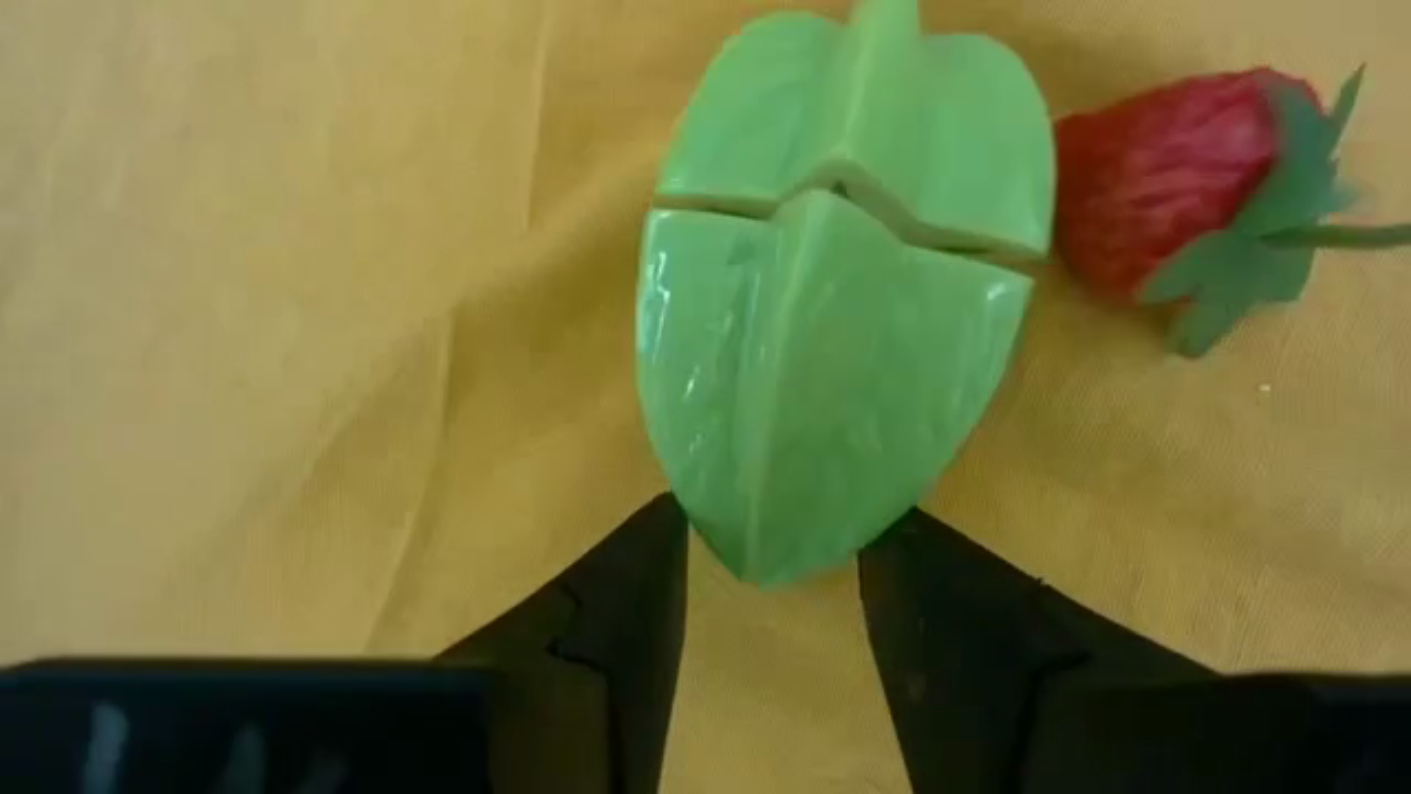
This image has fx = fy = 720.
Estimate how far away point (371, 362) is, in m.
0.128
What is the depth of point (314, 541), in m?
0.127
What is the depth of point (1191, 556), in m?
0.105
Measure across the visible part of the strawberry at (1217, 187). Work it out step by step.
True span ≈ 3.3 cm
Endpoints: (1184, 80), (1254, 307)
Span in the image = √((1254 - 1184)² + (307 - 80)²) = 238 px
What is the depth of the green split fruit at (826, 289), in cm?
8.5
